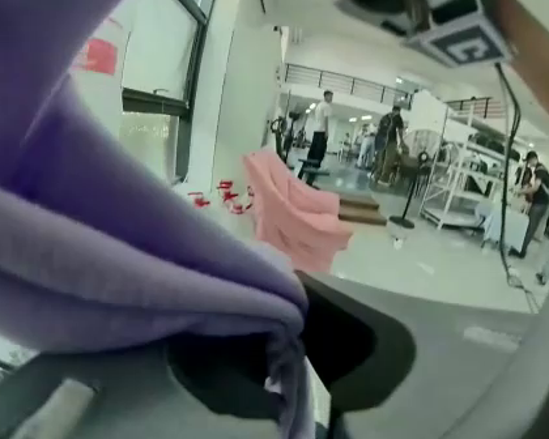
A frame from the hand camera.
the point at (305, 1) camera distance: 1.63 m.
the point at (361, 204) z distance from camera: 2.76 m.
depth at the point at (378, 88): 3.13 m.
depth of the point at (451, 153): 2.58 m.
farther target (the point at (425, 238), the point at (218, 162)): The point at (425, 238).
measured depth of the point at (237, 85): 1.40 m.
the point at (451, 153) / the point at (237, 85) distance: 3.63 m.
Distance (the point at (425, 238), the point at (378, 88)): 3.05 m.
